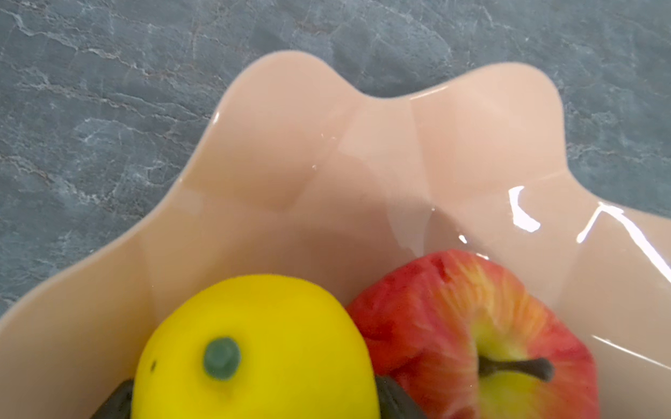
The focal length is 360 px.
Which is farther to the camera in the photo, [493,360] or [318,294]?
[493,360]

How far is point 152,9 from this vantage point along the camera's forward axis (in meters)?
0.158

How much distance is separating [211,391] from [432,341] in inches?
2.56

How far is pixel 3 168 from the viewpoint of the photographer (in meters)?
0.120

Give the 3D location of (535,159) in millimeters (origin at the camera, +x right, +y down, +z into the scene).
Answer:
(75, -19, 162)

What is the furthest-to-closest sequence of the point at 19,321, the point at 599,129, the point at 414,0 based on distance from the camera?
the point at 599,129 > the point at 414,0 > the point at 19,321

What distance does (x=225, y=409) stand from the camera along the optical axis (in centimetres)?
6.1

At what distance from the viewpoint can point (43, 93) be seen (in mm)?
131

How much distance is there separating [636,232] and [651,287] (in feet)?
0.067

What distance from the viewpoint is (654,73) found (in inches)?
11.77

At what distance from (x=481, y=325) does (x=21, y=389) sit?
0.113m

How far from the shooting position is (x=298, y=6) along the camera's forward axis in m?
0.193

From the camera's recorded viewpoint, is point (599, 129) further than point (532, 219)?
Yes

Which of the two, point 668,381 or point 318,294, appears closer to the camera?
point 318,294

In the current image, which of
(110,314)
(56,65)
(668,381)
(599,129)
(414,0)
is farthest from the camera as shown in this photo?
(599,129)

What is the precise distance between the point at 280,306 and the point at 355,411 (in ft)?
0.075

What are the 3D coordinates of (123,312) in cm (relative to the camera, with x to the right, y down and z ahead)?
(-5.9, 2.7, 9.2)

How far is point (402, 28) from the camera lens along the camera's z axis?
0.219m

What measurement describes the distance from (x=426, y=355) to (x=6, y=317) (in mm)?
102

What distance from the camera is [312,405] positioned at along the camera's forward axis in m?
0.067

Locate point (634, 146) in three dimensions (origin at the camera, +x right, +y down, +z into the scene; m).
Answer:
(0.182, -0.039, 0.274)

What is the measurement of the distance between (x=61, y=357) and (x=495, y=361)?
11.0 centimetres

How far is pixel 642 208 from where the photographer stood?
263mm
